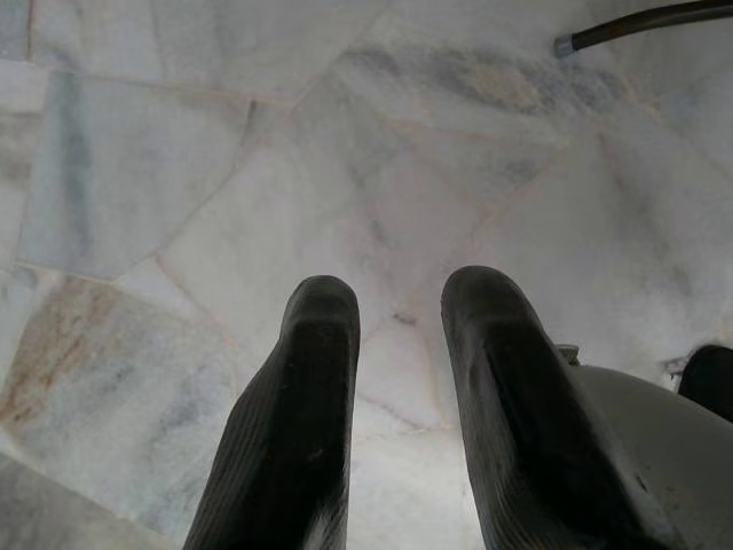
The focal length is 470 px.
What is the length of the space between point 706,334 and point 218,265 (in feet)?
2.194

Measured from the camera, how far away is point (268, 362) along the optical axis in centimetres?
7.1

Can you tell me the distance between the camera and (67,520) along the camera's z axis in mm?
717

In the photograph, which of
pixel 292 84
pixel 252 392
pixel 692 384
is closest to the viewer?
pixel 252 392

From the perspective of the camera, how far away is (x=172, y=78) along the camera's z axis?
71.1 centimetres

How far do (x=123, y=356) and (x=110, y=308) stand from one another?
0.076 metres

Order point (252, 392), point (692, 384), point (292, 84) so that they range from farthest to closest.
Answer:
1. point (292, 84)
2. point (692, 384)
3. point (252, 392)

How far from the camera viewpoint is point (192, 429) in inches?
27.10

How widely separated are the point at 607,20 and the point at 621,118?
0.134 metres

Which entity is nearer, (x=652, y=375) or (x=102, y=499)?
(x=652, y=375)

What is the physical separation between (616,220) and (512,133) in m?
0.180

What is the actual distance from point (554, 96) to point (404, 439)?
1.671 feet

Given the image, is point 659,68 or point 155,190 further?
point 155,190

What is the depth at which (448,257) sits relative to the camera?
640 millimetres

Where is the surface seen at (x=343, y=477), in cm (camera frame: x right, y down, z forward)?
(-0.4, 2.8, 6.3)

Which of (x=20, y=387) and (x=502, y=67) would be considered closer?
(x=502, y=67)

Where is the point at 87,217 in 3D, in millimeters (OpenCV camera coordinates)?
(-441, -89, 725)

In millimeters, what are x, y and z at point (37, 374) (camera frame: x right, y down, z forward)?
(-523, 157, 730)

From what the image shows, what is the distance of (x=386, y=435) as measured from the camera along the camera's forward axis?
2.120ft

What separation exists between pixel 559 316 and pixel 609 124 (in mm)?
265

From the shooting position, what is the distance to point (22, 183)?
2.444 feet

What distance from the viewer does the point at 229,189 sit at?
68.9 cm

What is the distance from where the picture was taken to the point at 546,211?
0.625 metres
